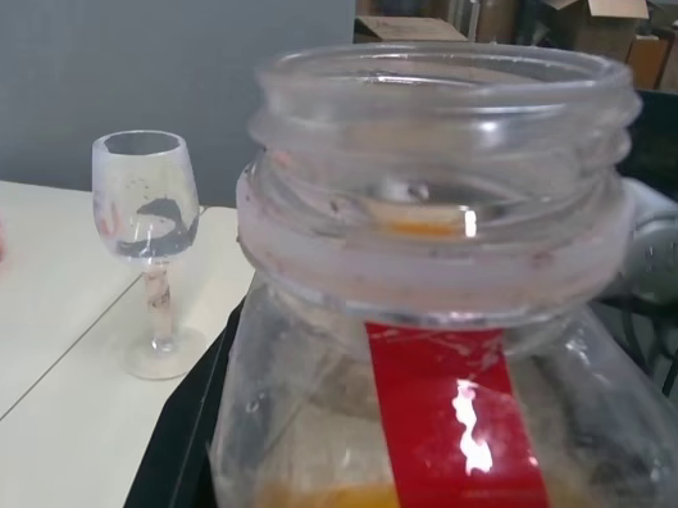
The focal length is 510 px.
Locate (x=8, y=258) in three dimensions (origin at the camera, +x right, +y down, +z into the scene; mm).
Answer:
(-341, 5, 523)

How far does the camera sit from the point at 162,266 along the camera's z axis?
365 mm

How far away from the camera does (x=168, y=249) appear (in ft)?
1.139

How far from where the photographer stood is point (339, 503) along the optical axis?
6.6 cm

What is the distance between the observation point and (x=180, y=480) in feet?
0.199

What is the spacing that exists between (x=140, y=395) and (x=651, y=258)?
1.105 feet

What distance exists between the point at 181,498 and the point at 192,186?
315 millimetres

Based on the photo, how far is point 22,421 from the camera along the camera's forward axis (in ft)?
1.100

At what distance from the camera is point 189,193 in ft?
1.143

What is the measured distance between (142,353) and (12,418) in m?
0.094

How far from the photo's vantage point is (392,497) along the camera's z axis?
6.8cm

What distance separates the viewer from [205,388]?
71 mm

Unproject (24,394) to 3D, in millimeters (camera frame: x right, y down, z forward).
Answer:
(-222, 100, 358)

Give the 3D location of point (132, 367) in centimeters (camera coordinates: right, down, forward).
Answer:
(-15.6, 8.6, 38.3)

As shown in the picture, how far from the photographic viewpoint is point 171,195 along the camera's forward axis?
33.5cm
